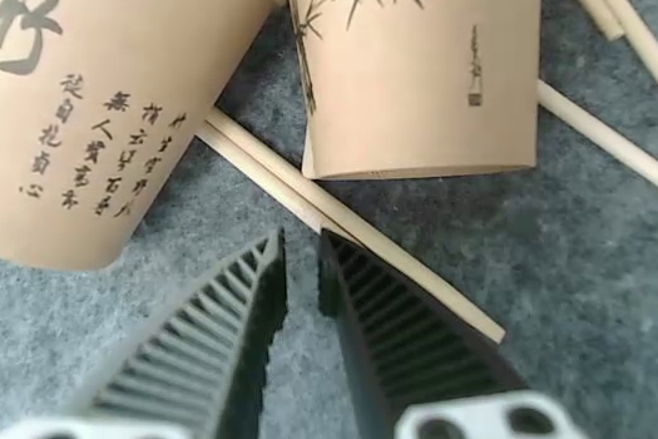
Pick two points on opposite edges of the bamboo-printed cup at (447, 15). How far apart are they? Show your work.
Real span ≈ 5.7 cm
Edges: (292, 15), (539, 15)
Span in the image = 539 - 292 = 247 px
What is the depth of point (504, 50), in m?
0.119
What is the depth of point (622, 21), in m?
0.159
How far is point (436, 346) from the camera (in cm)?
9.4
